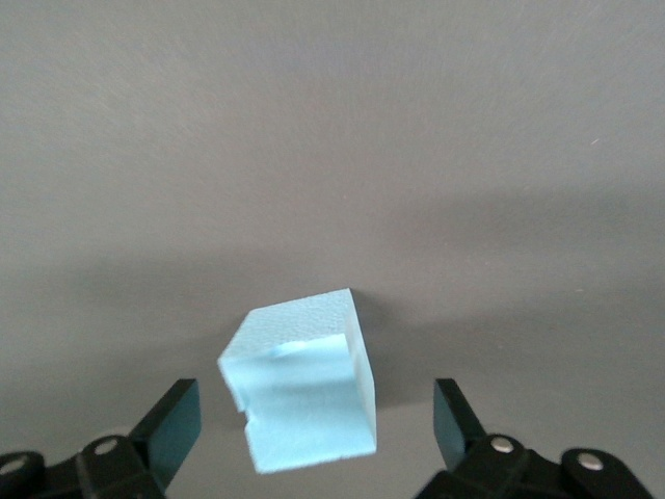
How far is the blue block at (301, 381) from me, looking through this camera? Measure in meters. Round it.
0.17 m
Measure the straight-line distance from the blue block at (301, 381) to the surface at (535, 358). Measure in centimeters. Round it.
15 cm
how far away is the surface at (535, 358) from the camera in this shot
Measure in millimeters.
239 mm
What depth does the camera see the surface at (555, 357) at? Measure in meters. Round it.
0.24 m
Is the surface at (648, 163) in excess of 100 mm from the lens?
Yes
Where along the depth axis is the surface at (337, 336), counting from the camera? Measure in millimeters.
171 mm
